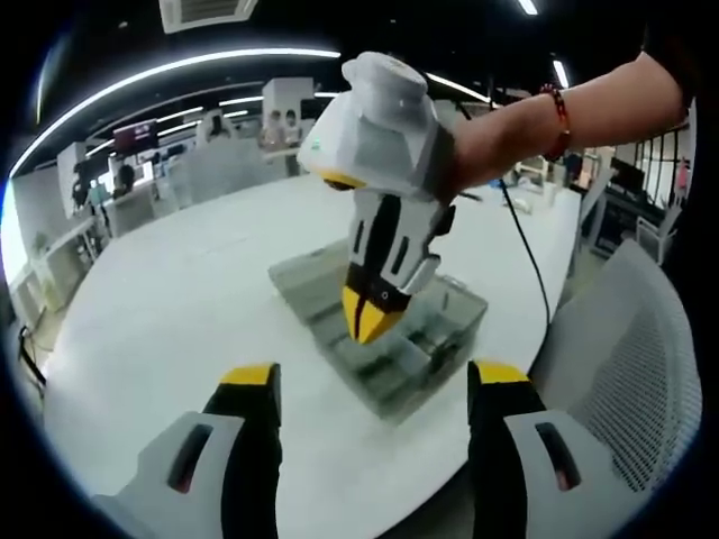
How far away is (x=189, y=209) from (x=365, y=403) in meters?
1.071

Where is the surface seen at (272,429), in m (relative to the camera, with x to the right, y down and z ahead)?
(-0.038, 0.066, 0.070)

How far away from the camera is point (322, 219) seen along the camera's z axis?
0.588 meters

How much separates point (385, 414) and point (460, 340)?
0.101m

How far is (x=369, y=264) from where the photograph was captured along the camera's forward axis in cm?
18.2

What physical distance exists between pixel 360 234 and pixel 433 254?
0.200 feet

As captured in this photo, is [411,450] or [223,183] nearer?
[411,450]

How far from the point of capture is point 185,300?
316mm

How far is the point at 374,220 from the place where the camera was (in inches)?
6.89

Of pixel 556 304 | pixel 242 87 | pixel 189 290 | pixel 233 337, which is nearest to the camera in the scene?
pixel 233 337

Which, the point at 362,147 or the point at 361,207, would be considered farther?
the point at 361,207

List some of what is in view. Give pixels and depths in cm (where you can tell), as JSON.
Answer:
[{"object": "round white table", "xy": [169, 303], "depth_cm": 30.4}, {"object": "clear plastic compartment box", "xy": [388, 343]}, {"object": "grey mesh chair", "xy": [629, 359]}, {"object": "black cable", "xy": [531, 255]}]

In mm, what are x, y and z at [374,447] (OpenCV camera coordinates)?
(4, 158, 156)

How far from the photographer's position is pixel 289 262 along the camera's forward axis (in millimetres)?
326

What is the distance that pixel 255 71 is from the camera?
3101 mm

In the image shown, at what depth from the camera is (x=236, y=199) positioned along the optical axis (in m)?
0.841

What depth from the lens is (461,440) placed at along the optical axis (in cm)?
15.3

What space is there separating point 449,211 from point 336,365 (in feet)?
0.613
